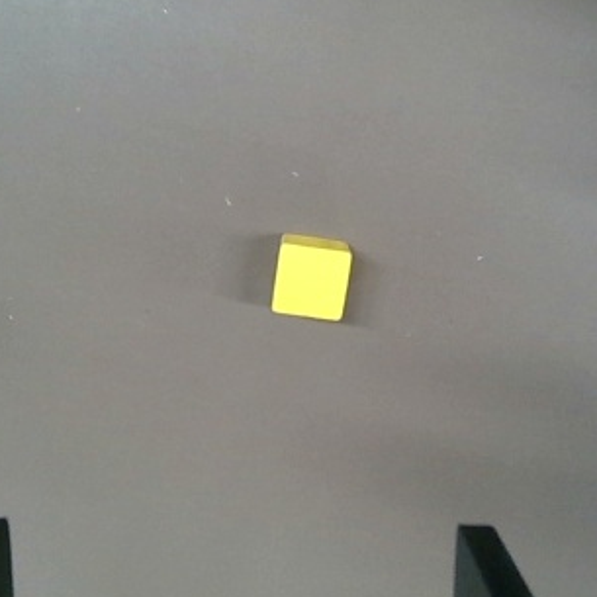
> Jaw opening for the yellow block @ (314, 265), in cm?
~4.9 cm.
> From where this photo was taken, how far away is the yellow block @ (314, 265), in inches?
~20.3 in.
